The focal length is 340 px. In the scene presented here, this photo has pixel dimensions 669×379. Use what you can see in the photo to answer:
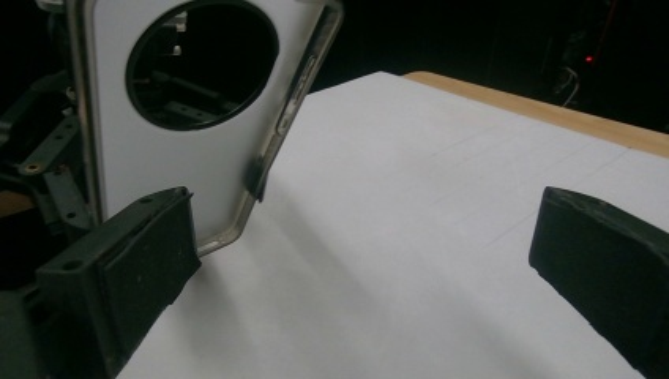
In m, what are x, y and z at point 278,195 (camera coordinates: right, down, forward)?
(-0.054, 0.006, 0.339)

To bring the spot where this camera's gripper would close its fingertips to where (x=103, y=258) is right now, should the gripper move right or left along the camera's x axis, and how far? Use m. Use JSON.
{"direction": "left", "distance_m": 0.048}

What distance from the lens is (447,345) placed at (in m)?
0.199

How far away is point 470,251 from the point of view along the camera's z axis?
25.6 cm

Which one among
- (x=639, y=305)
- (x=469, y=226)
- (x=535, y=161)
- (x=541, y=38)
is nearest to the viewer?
(x=639, y=305)

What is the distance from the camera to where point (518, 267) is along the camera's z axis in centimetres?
24.0

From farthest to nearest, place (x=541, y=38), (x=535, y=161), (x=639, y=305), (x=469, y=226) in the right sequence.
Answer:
(x=541, y=38), (x=535, y=161), (x=469, y=226), (x=639, y=305)

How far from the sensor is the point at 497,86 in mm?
1424

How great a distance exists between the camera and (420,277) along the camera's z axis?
241 millimetres

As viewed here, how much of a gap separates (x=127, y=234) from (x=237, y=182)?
4.81 inches

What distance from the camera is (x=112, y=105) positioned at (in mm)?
93

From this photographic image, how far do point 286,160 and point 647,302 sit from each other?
354mm

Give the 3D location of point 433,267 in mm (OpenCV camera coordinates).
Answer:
(72, 56, 247)

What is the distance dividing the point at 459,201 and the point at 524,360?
0.473 feet

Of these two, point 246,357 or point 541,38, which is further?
point 541,38

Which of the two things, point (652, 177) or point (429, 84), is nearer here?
point (652, 177)

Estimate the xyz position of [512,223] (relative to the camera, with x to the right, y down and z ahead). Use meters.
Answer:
(0.144, 0.028, 0.276)

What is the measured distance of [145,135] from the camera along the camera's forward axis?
111mm

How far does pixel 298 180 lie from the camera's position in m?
0.355

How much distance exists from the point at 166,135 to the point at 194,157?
24 mm

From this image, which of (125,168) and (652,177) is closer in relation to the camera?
(125,168)

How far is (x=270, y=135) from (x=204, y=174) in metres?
0.036

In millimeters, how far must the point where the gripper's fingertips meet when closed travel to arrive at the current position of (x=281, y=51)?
61

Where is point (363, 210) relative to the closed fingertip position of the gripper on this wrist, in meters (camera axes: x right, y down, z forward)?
(0.018, 0.013, 0.195)

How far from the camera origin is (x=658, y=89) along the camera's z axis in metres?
1.315

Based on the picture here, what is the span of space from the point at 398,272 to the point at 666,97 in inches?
64.52

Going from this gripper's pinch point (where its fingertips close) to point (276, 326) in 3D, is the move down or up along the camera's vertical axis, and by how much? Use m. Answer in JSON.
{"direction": "down", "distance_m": 0.081}
